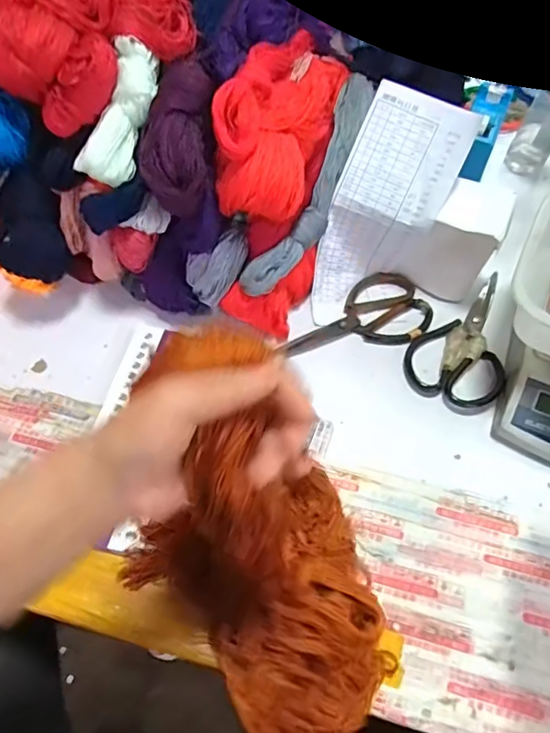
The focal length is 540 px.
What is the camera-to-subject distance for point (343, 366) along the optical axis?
61.2 centimetres

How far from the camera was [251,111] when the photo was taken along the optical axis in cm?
50.0

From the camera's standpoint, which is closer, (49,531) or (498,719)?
(49,531)

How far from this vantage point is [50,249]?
1.874 feet

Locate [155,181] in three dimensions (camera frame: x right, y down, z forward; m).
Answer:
(-0.113, -0.175, 0.506)

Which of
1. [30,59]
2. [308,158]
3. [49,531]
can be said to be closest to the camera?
[49,531]

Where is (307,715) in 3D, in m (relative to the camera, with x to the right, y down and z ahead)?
(0.024, 0.258, 0.397)

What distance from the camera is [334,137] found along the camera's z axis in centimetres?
60.2

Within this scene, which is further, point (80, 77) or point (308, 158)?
point (308, 158)

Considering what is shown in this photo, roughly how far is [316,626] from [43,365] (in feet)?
1.31

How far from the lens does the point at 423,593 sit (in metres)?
0.49

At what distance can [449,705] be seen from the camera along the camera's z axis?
1.448 ft

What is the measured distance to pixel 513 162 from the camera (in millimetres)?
836

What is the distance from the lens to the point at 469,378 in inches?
24.01

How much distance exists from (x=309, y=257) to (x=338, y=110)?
16.8cm

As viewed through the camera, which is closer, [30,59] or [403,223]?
[30,59]

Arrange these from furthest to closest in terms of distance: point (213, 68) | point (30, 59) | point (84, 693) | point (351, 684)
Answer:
point (84, 693) → point (213, 68) → point (30, 59) → point (351, 684)

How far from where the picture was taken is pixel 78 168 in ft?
1.72

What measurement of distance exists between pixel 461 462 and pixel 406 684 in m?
0.22

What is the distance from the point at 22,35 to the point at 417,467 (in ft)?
1.81

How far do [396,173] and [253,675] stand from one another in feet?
1.70

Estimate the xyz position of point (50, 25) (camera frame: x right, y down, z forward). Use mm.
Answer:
(-205, -311, 489)
